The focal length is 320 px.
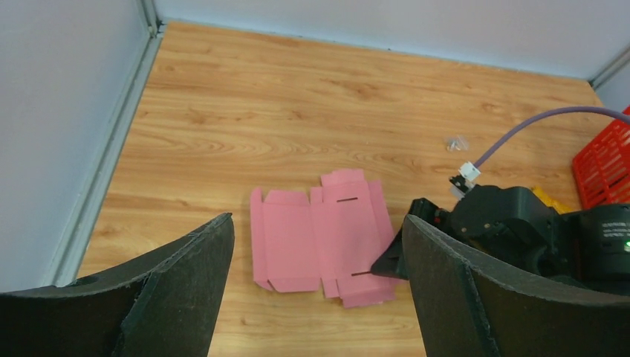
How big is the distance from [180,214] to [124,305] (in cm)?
44.9

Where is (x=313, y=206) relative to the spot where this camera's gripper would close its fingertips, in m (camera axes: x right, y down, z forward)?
(-0.011, 0.023, 0.376)

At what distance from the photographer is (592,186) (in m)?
0.62

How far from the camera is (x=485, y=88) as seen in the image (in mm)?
786

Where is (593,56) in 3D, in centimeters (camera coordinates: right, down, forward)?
(73.3, -33.7, 85.4)

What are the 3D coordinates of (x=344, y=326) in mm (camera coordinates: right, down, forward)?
(32, 199, 440)

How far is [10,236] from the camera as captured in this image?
0.37 m

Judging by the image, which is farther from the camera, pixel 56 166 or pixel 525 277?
pixel 56 166

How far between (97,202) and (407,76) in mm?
665

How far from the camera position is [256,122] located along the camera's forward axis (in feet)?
1.96

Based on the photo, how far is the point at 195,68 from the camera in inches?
25.17

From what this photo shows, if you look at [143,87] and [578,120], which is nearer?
[143,87]

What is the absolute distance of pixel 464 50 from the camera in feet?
2.70

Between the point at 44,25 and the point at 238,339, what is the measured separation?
47.0 centimetres

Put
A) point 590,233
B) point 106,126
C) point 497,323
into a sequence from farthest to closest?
point 106,126, point 590,233, point 497,323

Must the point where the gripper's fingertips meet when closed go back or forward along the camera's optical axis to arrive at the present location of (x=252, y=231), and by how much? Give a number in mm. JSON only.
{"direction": "forward", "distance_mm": 328}

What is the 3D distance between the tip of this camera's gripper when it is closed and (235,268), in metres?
0.34

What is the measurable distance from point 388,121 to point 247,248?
1.253 feet

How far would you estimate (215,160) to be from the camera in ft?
1.77

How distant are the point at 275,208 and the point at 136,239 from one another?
200mm

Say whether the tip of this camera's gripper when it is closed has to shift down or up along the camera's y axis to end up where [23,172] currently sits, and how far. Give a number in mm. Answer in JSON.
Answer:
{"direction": "up", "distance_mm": 29}

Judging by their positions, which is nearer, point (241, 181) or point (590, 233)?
point (590, 233)

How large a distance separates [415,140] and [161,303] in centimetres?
62.3

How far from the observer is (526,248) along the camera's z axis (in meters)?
0.27

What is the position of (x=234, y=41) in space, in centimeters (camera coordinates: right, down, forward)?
(-19.1, -30.9, 70.5)

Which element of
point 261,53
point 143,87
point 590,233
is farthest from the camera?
point 261,53

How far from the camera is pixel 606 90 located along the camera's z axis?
35.25 inches
